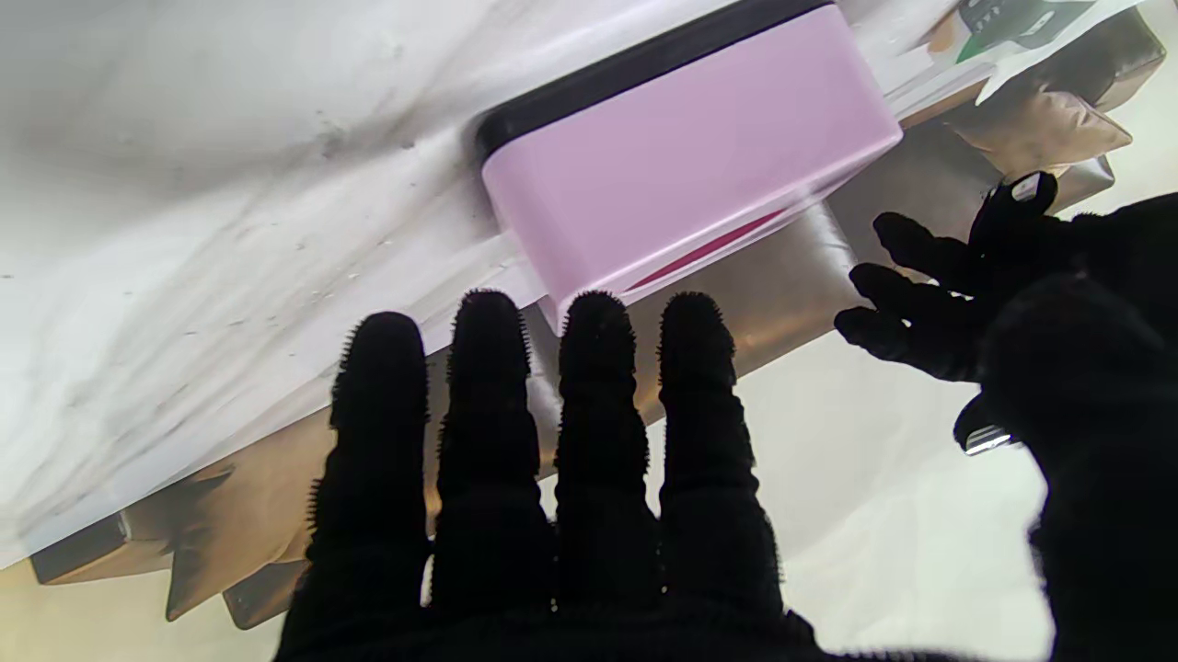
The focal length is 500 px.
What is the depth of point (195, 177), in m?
0.144
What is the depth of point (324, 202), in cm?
18.6
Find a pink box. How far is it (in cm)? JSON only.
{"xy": [660, 157], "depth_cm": 19.2}
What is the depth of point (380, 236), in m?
0.235
